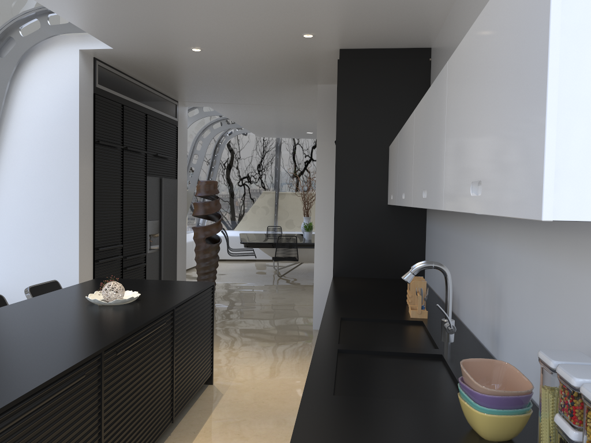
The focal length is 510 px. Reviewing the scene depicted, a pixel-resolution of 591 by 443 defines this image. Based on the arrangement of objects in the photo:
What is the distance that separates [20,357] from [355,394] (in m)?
1.42

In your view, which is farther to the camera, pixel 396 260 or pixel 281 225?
pixel 281 225

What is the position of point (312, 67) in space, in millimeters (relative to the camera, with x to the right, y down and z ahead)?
(174, -1575, 5243)

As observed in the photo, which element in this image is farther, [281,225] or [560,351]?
[281,225]

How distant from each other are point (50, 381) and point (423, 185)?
5.64ft

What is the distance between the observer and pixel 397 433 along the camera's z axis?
5.01ft

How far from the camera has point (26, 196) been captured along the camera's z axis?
4.87 m

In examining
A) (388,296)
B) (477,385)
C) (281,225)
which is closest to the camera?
(477,385)

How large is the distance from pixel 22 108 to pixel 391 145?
11.4ft

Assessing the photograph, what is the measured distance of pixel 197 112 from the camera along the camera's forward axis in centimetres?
971

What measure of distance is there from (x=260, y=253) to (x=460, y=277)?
9.75m

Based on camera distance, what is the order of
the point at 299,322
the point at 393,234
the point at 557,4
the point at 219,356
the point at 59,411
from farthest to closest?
1. the point at 299,322
2. the point at 219,356
3. the point at 393,234
4. the point at 59,411
5. the point at 557,4

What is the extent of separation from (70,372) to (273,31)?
3058 mm

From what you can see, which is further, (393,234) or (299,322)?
(299,322)

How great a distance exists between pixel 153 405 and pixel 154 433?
0.17 metres

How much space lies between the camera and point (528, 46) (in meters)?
0.94

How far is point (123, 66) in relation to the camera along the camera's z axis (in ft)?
17.5

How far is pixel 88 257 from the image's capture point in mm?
4994

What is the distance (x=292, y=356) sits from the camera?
5.06 metres

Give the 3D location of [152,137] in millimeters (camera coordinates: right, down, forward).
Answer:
(-1791, -1053, 6418)

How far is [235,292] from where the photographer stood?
8.46m

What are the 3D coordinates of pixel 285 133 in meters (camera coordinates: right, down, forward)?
(-0.20, -1.81, 10.50)

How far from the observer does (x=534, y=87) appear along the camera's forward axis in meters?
0.90
